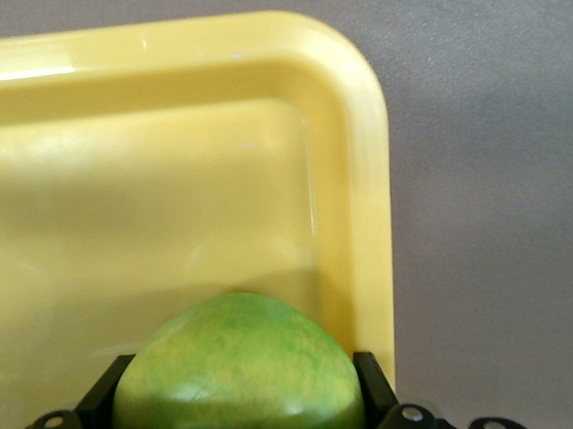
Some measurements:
distance camera to point (480, 15) ... 151 mm.
measured depth of the apple located at (239, 382) ... 107 mm.
point (123, 83) depth from viewpoint ... 129 mm.
point (5, 60) depth ... 120 mm.
point (462, 394) depth beyond point (200, 112) ... 36 mm.
